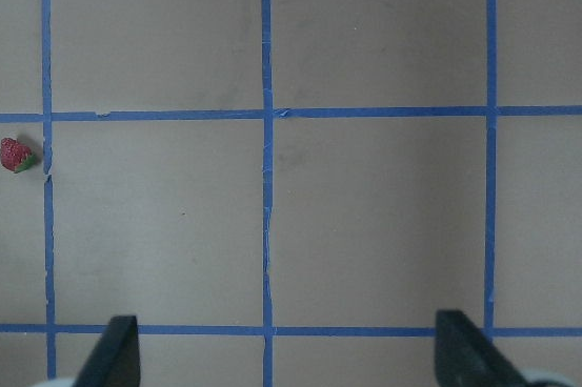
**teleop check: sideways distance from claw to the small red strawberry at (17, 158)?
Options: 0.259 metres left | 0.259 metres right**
0.259 metres left

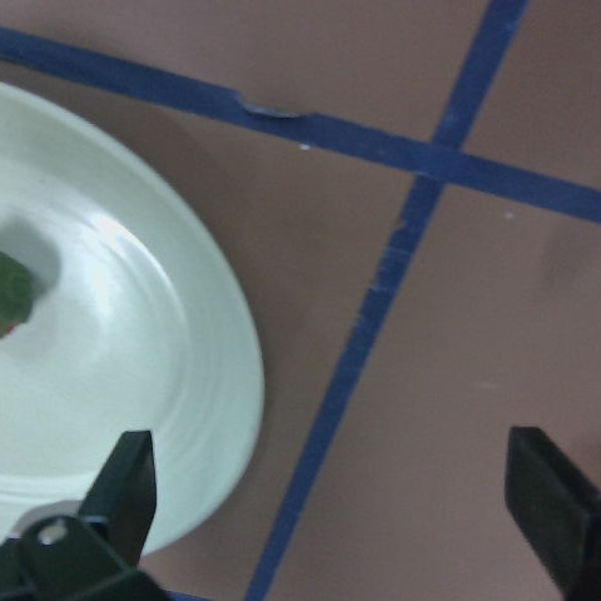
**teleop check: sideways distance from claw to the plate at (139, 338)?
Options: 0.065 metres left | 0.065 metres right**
0.065 metres left

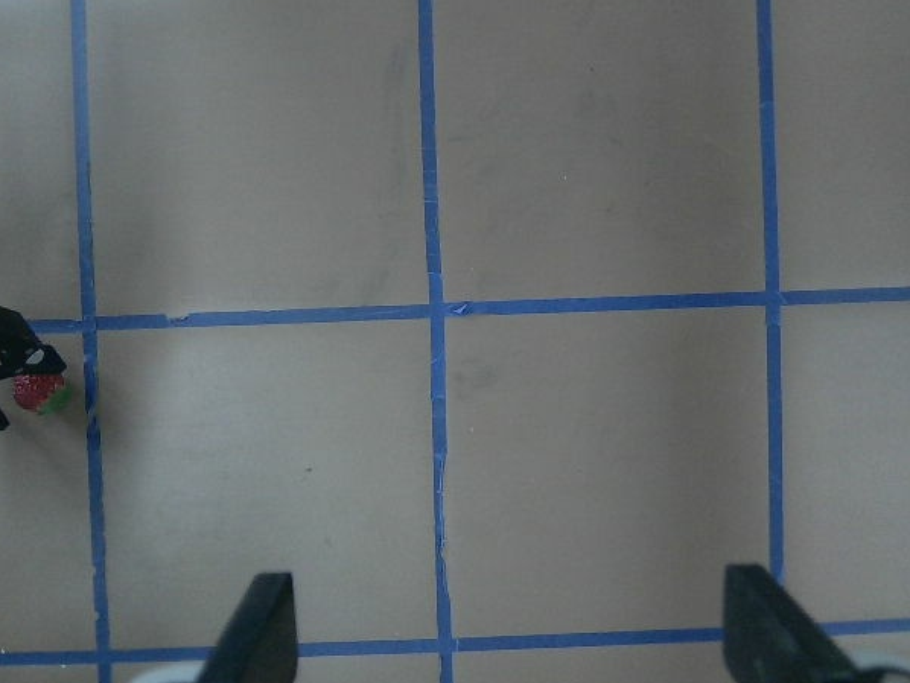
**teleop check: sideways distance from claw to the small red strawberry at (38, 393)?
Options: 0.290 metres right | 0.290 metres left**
0.290 metres left

